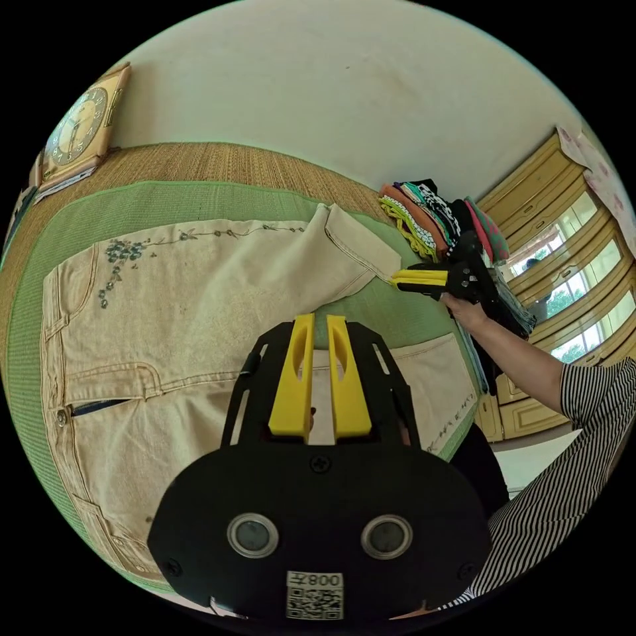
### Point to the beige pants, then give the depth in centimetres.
column 172, row 311, 16.0 centimetres

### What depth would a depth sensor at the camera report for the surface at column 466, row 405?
36.3 centimetres

